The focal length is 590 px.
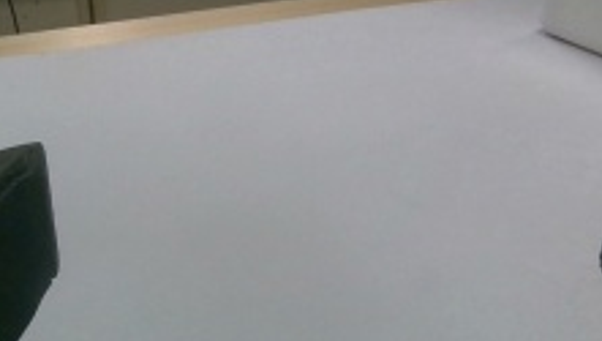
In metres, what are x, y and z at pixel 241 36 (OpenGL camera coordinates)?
(-0.044, 0.096, -0.419)

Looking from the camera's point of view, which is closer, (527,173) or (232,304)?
(232,304)

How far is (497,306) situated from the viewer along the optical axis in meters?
0.223

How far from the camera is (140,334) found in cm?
20.0

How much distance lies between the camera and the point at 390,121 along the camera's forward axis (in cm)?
33.6

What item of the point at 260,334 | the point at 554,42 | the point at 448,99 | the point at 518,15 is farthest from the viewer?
the point at 518,15

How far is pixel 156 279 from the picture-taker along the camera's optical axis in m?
0.221

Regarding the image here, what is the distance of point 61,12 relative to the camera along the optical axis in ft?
4.634

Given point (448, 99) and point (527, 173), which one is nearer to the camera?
point (527, 173)

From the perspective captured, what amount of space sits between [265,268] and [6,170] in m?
0.157

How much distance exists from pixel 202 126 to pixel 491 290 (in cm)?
16.5

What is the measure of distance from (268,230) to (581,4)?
320 millimetres

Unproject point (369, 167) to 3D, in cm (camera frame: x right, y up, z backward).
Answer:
(3.3, 0.2, -29.5)

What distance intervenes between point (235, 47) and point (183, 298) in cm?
23.0

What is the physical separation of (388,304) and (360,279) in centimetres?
1.5

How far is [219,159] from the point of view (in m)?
0.291

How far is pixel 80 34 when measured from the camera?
0.467 meters

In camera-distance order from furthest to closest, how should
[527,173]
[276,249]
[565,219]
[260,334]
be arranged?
1. [527,173]
2. [565,219]
3. [276,249]
4. [260,334]

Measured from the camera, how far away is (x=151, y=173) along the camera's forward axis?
276 mm

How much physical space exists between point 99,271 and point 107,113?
122 millimetres

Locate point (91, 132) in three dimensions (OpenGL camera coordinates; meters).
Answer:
(-0.109, 0.020, -0.301)

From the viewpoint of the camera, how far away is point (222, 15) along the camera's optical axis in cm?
52.1

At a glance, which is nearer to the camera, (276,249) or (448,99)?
(276,249)
